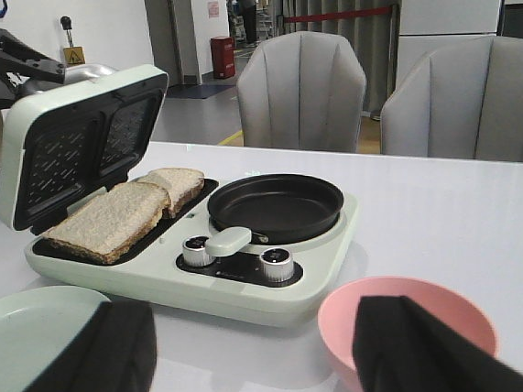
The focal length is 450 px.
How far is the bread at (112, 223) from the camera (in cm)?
53.4
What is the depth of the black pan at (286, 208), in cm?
52.8
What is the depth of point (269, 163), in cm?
89.3
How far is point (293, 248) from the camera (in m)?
0.471
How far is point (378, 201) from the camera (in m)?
0.698
